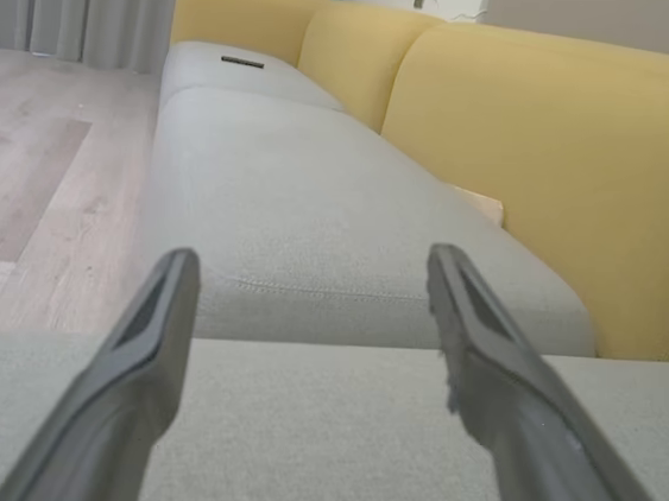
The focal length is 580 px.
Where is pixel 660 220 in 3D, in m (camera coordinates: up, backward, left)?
(0.040, -0.767, -0.423)

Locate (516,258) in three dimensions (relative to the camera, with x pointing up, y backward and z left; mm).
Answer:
(-10, -844, -259)

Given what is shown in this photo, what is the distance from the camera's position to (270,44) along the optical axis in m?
2.75

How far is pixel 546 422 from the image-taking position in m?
0.07

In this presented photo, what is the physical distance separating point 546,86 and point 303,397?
2.790 ft

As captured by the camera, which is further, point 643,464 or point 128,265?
point 128,265

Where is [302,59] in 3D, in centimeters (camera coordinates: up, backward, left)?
(91.4, -271.8, 15.4)

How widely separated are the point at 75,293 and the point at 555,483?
1.17m

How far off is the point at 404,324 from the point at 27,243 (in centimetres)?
94.4

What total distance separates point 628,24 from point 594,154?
0.58 m

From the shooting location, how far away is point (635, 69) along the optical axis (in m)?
0.89

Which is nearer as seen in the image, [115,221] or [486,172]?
[486,172]

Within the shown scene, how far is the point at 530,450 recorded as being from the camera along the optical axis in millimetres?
70

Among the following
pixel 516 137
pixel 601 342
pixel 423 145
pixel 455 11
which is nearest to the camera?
pixel 601 342

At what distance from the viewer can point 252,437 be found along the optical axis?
34.3 centimetres

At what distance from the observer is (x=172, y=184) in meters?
0.88

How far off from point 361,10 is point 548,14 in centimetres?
80.1

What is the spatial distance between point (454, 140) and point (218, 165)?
24.04 inches

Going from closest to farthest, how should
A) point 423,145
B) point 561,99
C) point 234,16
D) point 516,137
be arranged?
point 561,99, point 516,137, point 423,145, point 234,16

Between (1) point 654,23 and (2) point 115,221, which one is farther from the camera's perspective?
(2) point 115,221

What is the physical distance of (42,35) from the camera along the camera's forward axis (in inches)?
128.34

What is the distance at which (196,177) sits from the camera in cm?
85.7

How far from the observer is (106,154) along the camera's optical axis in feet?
6.22
